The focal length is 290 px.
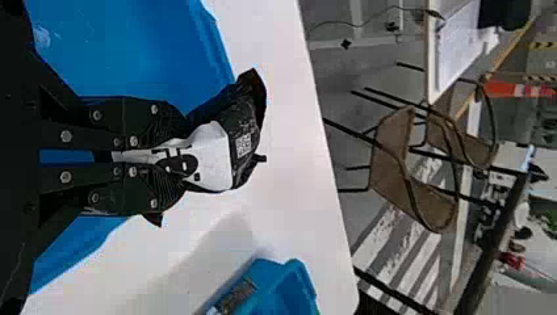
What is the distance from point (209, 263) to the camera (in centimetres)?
39.0

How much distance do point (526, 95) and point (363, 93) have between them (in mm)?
3415

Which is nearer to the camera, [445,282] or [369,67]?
[369,67]

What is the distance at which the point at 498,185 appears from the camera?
5577mm

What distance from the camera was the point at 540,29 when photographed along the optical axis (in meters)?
6.73

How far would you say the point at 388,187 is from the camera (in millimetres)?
1537

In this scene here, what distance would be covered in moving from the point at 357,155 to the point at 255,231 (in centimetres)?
185.2

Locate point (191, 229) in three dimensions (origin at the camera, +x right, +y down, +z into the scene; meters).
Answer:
(-0.111, 0.092, 0.358)

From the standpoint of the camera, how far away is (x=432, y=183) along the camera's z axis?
3602mm

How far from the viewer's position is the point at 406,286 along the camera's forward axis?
152.39 inches

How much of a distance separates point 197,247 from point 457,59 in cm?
114.7

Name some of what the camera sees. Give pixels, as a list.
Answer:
- printed square code [245, 145]

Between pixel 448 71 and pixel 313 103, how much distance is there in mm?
809

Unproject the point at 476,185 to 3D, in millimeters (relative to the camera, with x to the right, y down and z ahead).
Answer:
(3858, 573, 5511)

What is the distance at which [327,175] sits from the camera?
1.796 feet

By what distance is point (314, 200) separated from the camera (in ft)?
1.75

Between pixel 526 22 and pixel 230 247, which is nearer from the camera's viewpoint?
pixel 230 247

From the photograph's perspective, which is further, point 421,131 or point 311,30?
point 421,131
